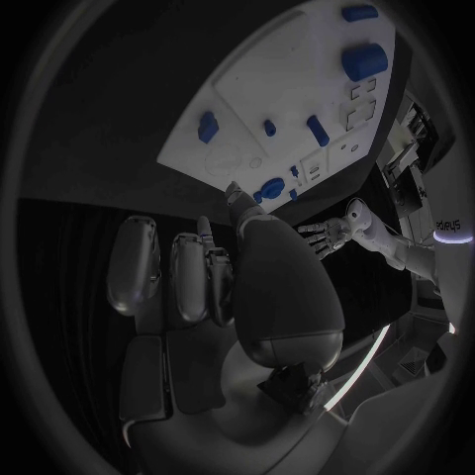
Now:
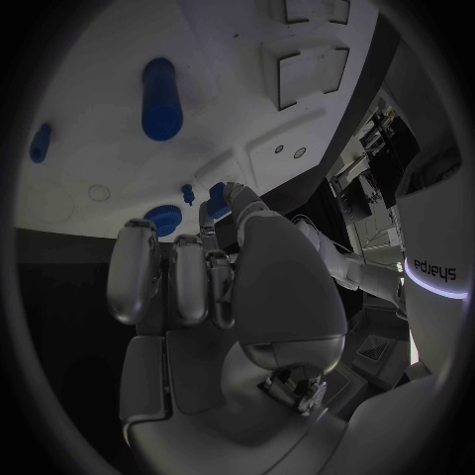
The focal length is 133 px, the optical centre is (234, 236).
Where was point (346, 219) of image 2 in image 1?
[399, 211]
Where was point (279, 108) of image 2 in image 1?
[346, 130]
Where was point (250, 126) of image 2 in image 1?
[331, 136]
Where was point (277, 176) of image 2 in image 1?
[340, 164]
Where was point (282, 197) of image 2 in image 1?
[341, 181]
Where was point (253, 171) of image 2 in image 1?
[328, 160]
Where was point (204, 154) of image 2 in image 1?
[308, 149]
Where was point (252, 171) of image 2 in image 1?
[327, 160]
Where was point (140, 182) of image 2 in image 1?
[276, 160]
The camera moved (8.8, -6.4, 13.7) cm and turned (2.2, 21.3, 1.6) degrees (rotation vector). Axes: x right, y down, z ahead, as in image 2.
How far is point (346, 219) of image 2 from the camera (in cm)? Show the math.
Match in image 1: (399, 211)
Lens distortion: too large to triangulate
Estimated depth ≈ 115.6 cm
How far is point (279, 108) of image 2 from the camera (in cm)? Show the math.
Match in image 1: (346, 130)
Lens distortion: too large to triangulate
Estimated depth ≈ 8.6 cm
